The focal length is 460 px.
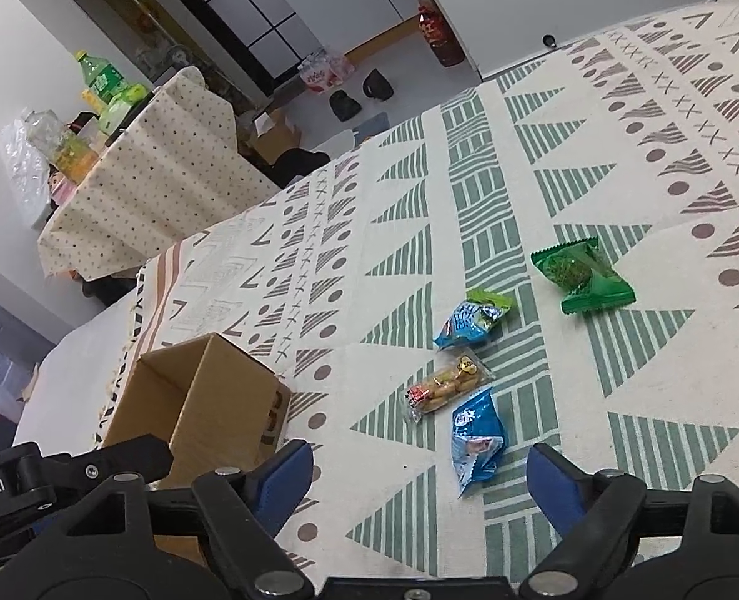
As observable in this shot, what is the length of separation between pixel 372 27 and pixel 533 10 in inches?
57.52

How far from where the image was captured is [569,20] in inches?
48.52

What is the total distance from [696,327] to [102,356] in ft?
3.250

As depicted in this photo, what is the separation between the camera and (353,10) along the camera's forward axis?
2338 millimetres

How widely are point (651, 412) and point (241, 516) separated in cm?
23.5

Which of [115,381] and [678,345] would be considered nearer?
[678,345]

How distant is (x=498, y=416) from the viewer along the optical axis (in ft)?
0.930

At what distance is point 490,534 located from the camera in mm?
236

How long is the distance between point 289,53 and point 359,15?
88.0 cm

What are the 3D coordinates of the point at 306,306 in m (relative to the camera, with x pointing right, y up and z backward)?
(-0.068, -0.006, -0.498)

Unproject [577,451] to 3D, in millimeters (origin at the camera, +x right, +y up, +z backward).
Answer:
(117, -85, -235)

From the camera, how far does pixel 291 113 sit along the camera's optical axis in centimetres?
263.9

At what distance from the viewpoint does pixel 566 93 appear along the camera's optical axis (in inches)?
17.68

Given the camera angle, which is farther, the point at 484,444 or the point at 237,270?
the point at 237,270

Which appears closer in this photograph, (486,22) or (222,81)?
(486,22)

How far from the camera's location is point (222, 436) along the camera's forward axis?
1.116ft

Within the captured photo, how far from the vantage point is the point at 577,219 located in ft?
1.113

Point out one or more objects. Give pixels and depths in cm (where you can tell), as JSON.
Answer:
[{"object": "cloth", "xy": [717, 188], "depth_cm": 27.3}, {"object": "cardboard box", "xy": [217, 388], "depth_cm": 35.1}, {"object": "green packet", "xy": [583, 275], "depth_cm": 27.6}, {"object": "blue-and-green candy", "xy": [473, 317], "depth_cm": 32.0}, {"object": "clear peanut-coloured packet", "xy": [445, 386]}, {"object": "blue packet", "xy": [476, 439], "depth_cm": 25.3}]
